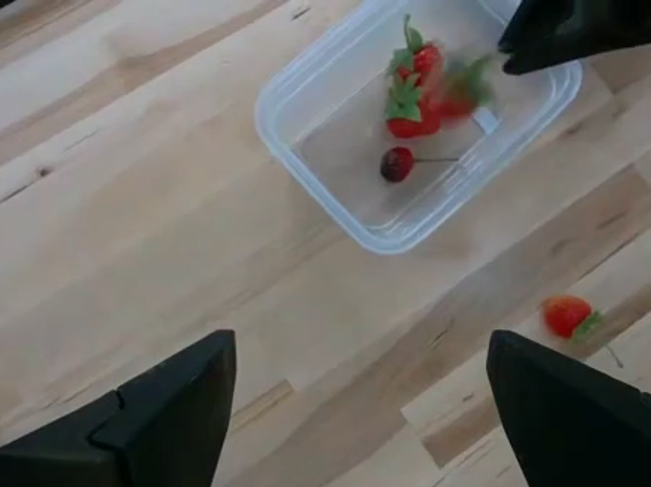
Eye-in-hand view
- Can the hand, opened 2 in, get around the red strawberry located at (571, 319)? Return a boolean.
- true
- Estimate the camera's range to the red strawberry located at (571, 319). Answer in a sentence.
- The camera is 12 in from the red strawberry located at (571, 319).
